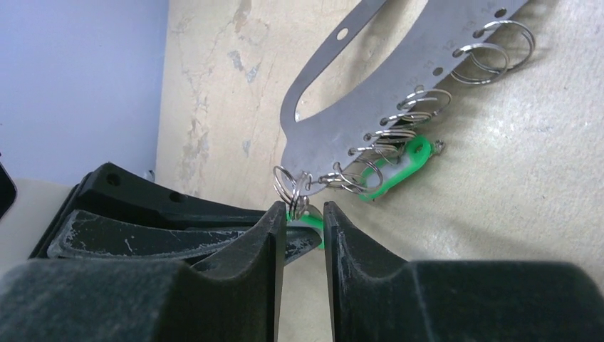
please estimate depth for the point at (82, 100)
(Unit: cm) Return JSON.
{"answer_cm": 51.0}
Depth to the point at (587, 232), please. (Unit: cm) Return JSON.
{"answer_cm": 10.9}
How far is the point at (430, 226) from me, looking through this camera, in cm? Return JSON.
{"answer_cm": 15.6}
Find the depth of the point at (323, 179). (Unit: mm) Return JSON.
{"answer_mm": 158}
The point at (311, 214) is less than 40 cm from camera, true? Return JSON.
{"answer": true}
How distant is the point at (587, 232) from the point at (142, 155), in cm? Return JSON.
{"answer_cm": 64.8}
